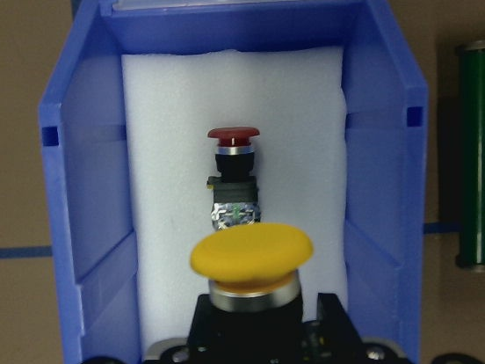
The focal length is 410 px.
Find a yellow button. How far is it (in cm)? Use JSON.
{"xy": [259, 252], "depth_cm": 12.9}
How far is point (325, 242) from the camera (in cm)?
33.7
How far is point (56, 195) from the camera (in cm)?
22.4
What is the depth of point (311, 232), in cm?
33.6
